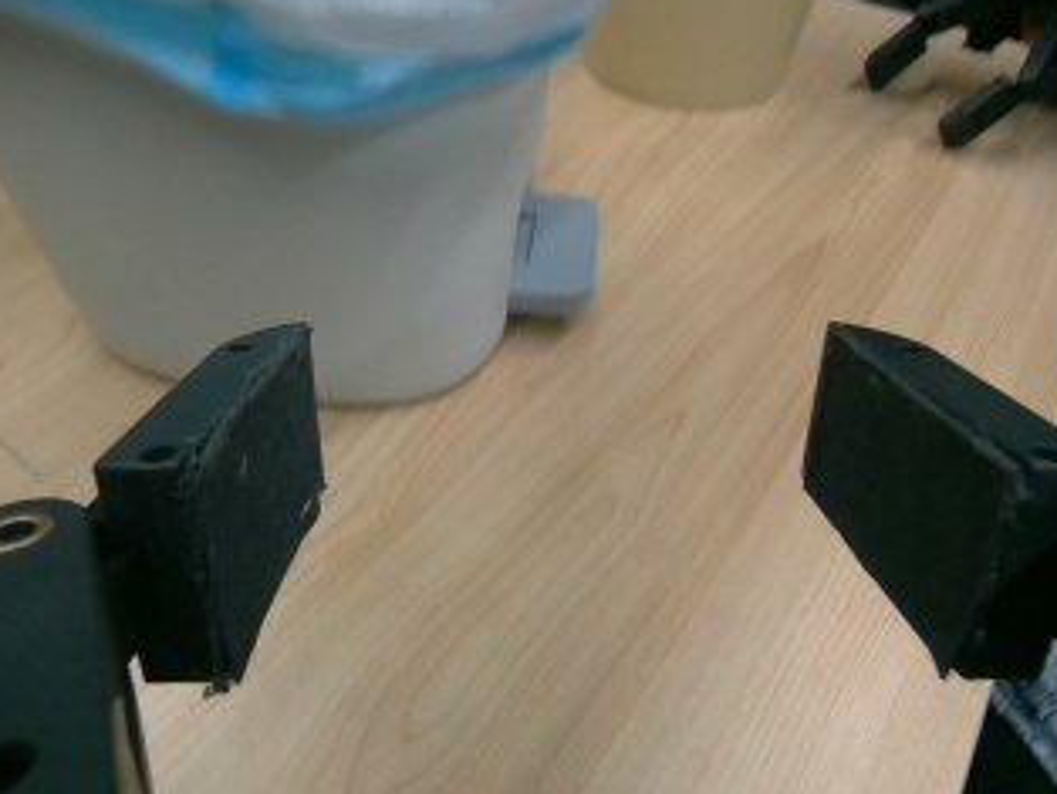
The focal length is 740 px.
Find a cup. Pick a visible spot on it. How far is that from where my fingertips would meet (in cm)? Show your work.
Where the fingertips would meet: at (582, 405), depth ≈ 11.2 cm
Cup: at (687, 48), depth ≈ 42.2 cm
Ahead = object depth - fingertip depth = 42.2 - 11.2 = 31.0 cm
Right of the fingertips ≈ 8.9 cm
Down from the fingertips ≈ -20.1 cm
Straight-line distance = √(ahead² + right² + down²) = √(31.0² + 8.9² + (-20.1)²) = 38.0 cm
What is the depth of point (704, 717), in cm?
21.1
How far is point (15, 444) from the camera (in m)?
0.266
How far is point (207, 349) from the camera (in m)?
0.262
